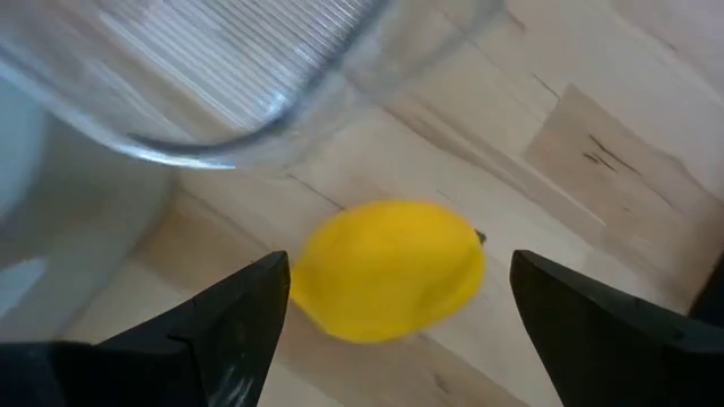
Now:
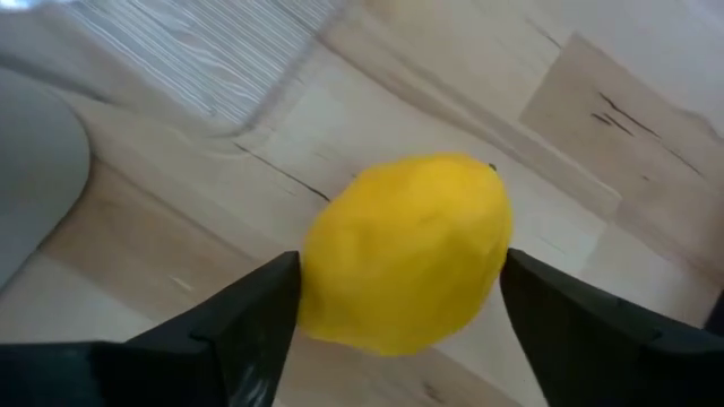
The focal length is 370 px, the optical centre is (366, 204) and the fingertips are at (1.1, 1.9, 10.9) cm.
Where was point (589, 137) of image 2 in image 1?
[580, 172]
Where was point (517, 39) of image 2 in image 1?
[522, 89]
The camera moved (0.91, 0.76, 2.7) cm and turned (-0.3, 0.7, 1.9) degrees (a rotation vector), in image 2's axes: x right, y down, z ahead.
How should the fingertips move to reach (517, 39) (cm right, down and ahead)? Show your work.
Match in image 1: (522, 89)
Lens distortion: small
With the camera's turn undone = (522, 89) rotated by (0.3, -0.7, -1.9) degrees = (513, 82)
Shift in y = 82 − 39 = 43 px
Pixels from centre = 82 − 204 = -122 px
Depth = (focal length × move down − pixels from centre × move ahead) ÷ shift = (370 × 0.76 − (-122) × 2.7) ÷ 43 = (281.2 − (-329.4)) ÷ 43 = 610.6 ÷ 43 = 14.2 cm
Right of the camera = (x − centre x) × depth ÷ focal length = (517 − 366) × 14.2 ÷ 370 = 5.8 cm
Down from the camera = (y − centre y) × depth ÷ focal length = (39 − 204) × 14.2 ÷ 370 = -6.3 cm
From the fingertips = (right, down, depth) − fingertips = (5.8, -6.3, 14.2) − (1.1, 1.9, 10.9) = (4.7, -8.2, 3.3) cm
Between the fingers? no
